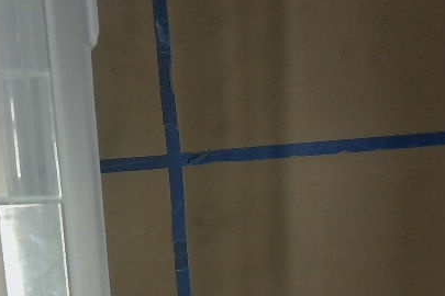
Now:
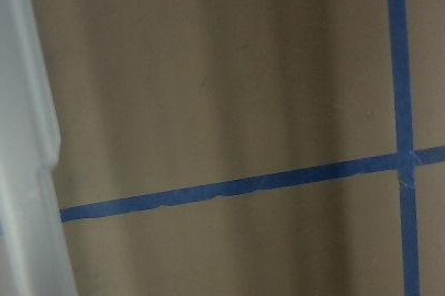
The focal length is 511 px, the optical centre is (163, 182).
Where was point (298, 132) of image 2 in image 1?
[417, 101]
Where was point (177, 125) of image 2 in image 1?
[317, 86]
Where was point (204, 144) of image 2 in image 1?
[337, 104]
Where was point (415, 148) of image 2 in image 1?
out of view
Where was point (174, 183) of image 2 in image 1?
[306, 137]
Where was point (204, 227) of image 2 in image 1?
[327, 178]
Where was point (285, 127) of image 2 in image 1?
[406, 96]
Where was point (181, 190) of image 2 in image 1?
[312, 143]
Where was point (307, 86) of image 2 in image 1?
[428, 62]
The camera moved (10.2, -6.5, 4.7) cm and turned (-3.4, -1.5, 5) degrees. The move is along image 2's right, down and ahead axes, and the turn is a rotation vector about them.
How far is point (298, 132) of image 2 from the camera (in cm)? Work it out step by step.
In image 1: (417, 101)
Lens distortion: small
Without the rotation = (417, 101) rotated by (3.4, 1.5, -5) degrees = (428, 45)
Shift in x = 428 - 298 = 130 px
Pixels from centre = 428 - 163 = 265 px
Depth = (focal length * move right - pixels from centre * move ahead) / shift = (511 * 10.2 - 265 * 4.7) / 130 = (5212.2 - 1245.5) / 130 = 3966.7 / 130 = 30.5 cm
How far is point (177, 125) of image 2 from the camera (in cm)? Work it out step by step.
In image 1: (317, 86)
Lens distortion: small
Without the rotation = (317, 86) rotated by (3.4, 1.5, -5) degrees = (323, 39)
Shift in x = 323 - 177 = 146 px
Pixels from centre = 323 - 163 = 160 px
Depth = (focal length * move right - pixels from centre * move ahead) / shift = (511 * 10.2 - 160 * 4.7) / 146 = (5212.2 - 752) / 146 = 4460.2 / 146 = 30.5 cm
